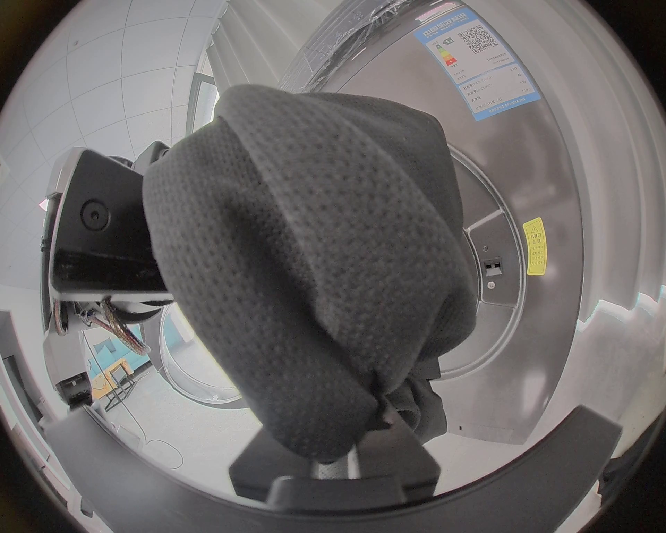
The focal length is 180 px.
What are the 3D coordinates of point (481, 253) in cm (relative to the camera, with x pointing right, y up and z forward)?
(15.3, 1.3, 15.3)

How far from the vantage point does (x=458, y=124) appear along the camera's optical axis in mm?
111

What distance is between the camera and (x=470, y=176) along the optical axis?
12.9cm

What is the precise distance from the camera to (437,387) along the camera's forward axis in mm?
263

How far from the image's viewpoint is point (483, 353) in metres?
0.186

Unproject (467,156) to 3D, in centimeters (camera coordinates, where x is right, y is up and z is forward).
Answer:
(11.8, 9.7, 12.1)

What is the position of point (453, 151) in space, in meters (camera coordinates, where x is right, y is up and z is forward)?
(0.108, 0.104, 0.127)

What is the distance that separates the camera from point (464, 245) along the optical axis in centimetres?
16.7

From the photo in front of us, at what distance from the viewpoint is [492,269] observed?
15.0cm

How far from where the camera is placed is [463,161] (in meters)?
0.126

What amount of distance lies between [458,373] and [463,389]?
0.043 metres

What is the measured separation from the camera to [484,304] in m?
0.169

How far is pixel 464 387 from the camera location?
0.726 ft

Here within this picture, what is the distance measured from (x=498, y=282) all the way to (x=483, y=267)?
0.024 metres
